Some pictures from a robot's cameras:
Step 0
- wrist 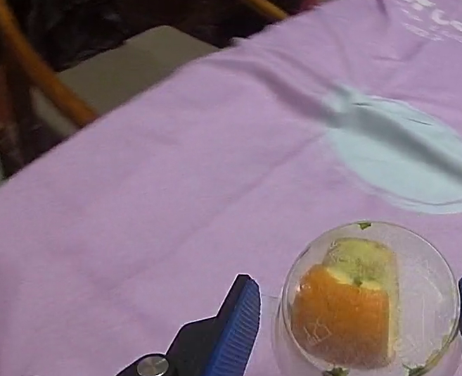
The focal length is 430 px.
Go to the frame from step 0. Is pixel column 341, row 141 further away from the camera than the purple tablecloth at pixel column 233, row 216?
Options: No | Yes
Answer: Yes
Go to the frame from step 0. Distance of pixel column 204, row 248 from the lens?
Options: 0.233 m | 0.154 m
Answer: 0.233 m
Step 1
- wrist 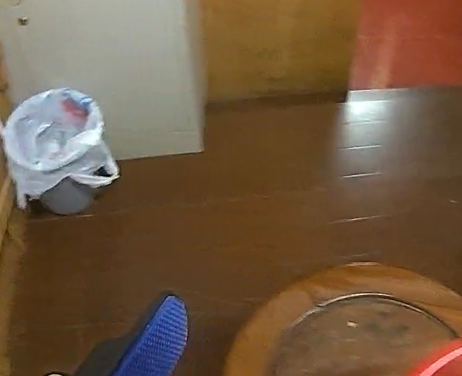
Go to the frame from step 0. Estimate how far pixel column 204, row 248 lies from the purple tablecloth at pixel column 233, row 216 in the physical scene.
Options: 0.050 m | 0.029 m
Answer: 0.029 m
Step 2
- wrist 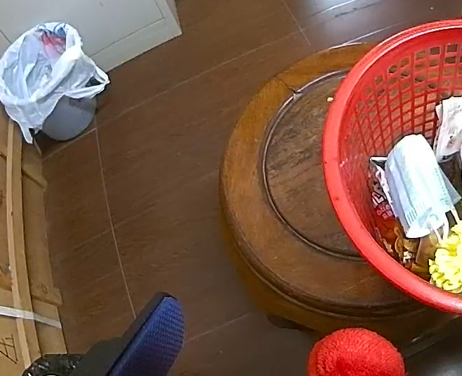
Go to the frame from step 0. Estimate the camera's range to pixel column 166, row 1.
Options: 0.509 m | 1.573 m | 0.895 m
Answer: 1.573 m
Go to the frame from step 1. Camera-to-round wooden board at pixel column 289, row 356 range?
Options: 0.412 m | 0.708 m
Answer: 0.412 m
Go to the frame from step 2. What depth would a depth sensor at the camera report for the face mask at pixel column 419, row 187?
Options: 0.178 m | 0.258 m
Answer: 0.258 m
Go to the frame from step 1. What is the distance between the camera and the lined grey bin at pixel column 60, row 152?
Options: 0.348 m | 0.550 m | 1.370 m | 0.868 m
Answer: 0.868 m
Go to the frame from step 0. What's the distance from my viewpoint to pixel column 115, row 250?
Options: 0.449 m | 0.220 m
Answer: 0.220 m
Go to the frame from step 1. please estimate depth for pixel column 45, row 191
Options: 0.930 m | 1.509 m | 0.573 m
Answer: 0.930 m
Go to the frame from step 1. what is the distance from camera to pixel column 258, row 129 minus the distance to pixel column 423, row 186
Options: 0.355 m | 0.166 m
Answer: 0.166 m
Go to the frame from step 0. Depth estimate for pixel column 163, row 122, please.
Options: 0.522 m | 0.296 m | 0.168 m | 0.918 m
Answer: 0.296 m
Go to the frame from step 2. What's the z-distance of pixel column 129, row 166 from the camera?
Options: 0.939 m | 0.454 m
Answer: 0.939 m
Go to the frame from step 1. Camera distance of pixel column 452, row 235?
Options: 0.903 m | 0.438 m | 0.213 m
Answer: 0.903 m
